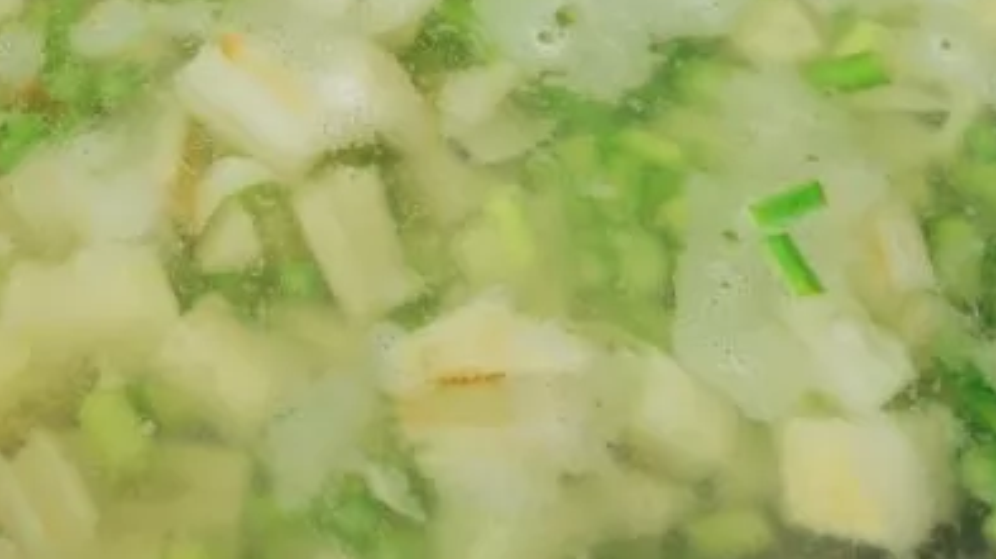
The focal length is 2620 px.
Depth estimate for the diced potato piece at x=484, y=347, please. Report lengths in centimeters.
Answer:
29.3 centimeters.
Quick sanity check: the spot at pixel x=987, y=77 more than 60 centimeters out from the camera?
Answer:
No.
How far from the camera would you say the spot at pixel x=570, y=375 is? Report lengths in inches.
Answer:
11.5 inches.
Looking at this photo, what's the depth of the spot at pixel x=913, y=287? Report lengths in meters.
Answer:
0.298 meters.
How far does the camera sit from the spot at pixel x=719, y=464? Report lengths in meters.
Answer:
0.286 meters.
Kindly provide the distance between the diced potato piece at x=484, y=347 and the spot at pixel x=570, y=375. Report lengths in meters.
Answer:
0.010 meters.
